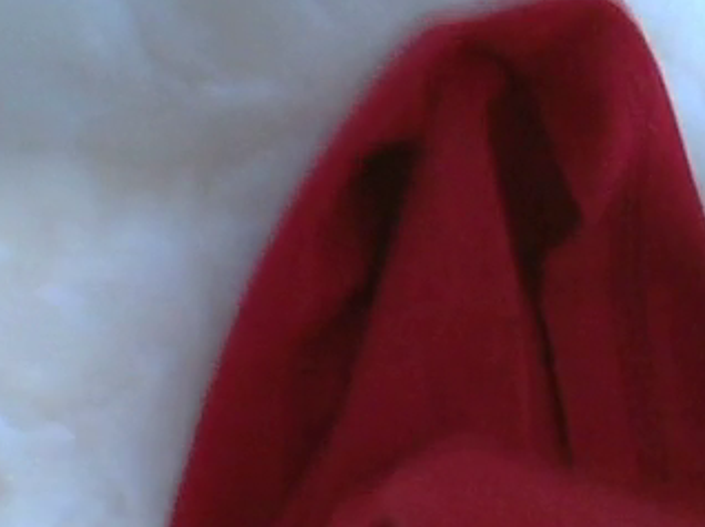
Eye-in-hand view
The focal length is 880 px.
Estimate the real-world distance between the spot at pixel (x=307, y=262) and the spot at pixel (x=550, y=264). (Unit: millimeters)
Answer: 53
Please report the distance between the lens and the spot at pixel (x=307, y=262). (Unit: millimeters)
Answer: 170
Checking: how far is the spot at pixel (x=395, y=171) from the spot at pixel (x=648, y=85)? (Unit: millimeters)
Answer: 58
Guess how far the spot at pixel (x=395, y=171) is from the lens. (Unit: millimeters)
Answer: 177
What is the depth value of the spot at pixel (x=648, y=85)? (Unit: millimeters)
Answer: 192
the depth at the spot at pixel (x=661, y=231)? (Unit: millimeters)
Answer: 194
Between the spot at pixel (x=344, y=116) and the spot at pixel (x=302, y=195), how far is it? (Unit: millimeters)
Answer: 18
